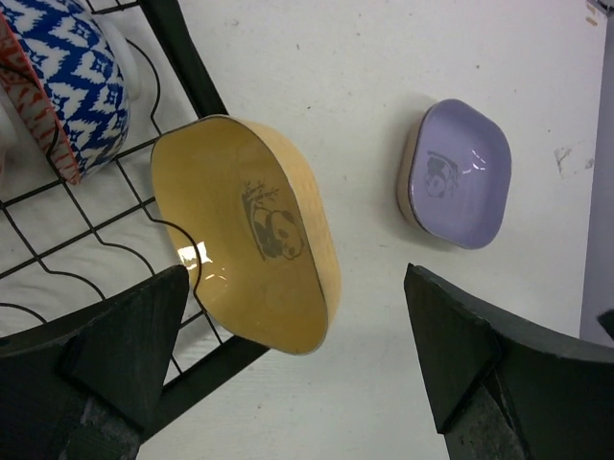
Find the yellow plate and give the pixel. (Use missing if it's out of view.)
[249, 240]

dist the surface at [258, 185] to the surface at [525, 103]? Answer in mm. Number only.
447

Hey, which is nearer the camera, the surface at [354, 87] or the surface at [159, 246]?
surface at [159, 246]

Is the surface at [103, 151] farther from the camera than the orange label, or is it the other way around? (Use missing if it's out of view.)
missing

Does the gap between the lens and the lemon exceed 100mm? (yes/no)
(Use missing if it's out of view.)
missing

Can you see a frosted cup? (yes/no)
no

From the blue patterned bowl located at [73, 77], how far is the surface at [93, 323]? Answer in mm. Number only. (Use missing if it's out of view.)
133

